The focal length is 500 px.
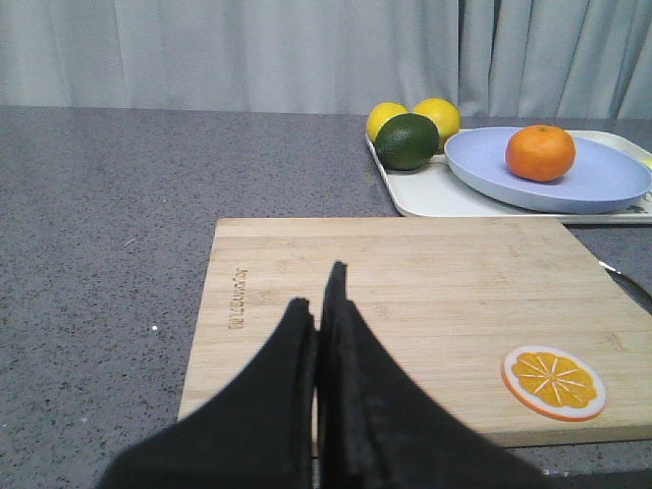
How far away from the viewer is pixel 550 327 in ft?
1.149

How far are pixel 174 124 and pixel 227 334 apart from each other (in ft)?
1.592

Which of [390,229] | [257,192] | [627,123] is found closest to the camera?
[390,229]

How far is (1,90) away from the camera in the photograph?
0.757m

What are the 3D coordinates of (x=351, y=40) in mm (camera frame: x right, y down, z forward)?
(38, -277, 764)

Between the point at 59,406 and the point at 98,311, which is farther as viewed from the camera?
the point at 98,311

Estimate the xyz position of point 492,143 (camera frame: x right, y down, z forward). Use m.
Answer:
(0.220, -0.104, 0.665)

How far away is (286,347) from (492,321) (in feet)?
0.961

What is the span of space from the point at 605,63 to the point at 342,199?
22.38 inches

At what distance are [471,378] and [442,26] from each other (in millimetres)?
598

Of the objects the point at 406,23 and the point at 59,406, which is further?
the point at 406,23

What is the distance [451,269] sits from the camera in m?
0.406

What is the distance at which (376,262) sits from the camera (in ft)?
1.344

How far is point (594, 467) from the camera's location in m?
0.273

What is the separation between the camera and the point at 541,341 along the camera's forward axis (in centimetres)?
33.6

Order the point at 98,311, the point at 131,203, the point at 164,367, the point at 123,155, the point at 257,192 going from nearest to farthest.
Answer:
the point at 164,367, the point at 98,311, the point at 131,203, the point at 257,192, the point at 123,155

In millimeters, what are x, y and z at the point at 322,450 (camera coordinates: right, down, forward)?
(-1, 43, 95)

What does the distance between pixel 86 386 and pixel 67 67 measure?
1.962ft

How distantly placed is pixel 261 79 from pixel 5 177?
38.1 centimetres

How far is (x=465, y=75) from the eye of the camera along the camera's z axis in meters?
0.803

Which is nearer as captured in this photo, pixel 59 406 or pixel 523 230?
pixel 59 406

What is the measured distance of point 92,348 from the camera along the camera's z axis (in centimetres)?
33.4

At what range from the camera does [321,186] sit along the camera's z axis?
1.874 ft
